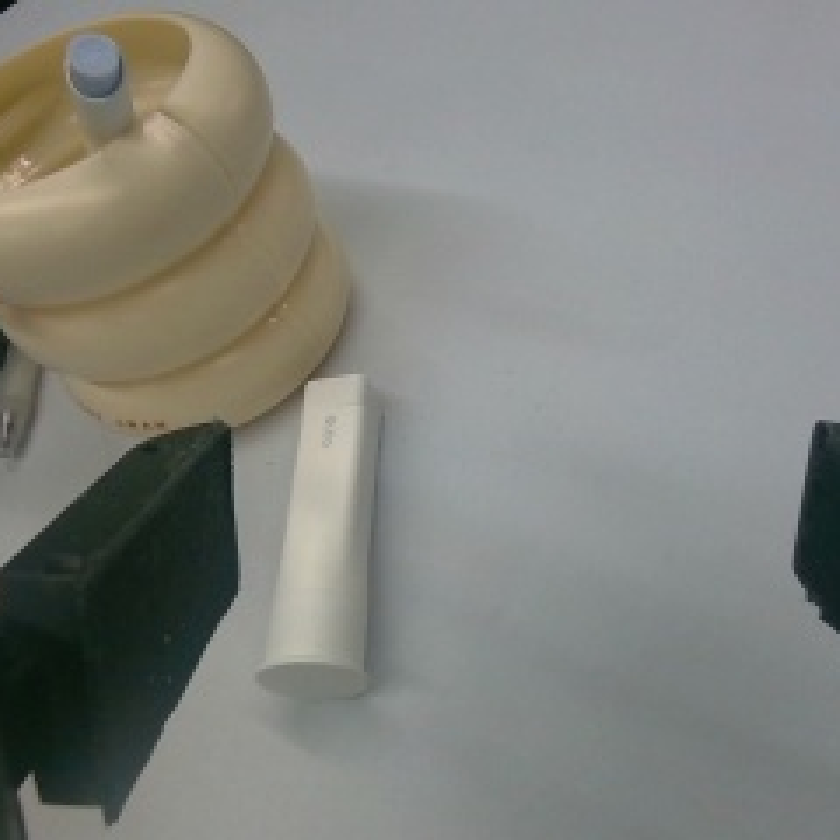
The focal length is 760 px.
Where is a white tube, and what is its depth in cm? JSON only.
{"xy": [316, 635], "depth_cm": 17.5}
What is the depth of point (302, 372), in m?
0.239
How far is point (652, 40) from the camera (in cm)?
31.8
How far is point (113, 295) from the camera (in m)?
0.195
